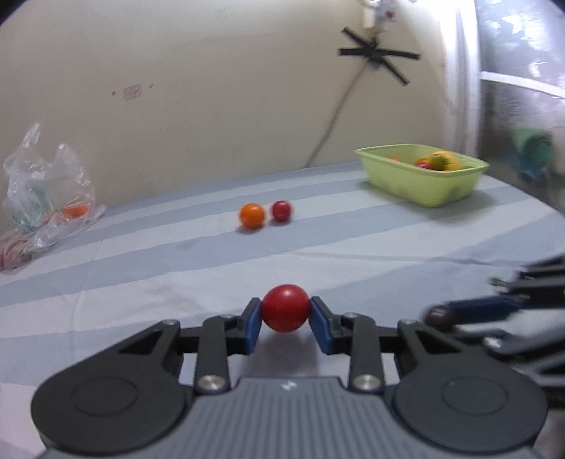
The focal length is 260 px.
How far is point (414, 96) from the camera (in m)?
0.522
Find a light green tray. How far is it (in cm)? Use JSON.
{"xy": [424, 187], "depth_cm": 28.7}
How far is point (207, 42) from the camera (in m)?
0.358
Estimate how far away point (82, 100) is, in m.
0.324
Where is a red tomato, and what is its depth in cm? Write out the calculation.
Pixel: (285, 306)
Endpoints: (267, 325), (303, 290)
Size in the image = sqrt((303 - 267)^2 + (325 - 290)^2) = 50 px
True size: about 2.7 cm
Depth = focal length * true size / size in the image = 260 * 2.7 / 50 = 14.0 cm
